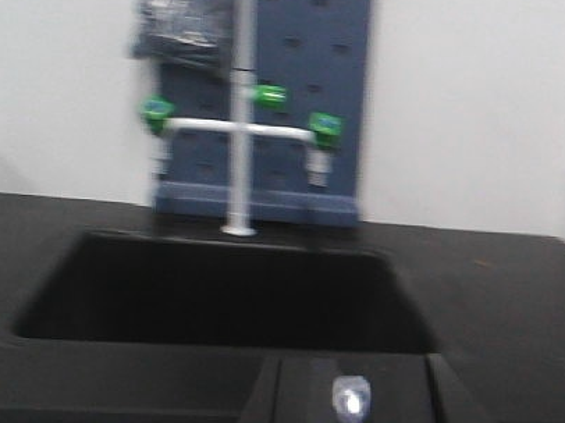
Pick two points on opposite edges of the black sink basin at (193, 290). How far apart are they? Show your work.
Actual size ≈ 50.9 cm
Edge pixels: (45, 284), (407, 299)
Size in pixels = √((407 - 45)² + (299 - 284)²) = 362 px
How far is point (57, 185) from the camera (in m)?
1.31
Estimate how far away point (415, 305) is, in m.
0.99
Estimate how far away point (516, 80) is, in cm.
139.4
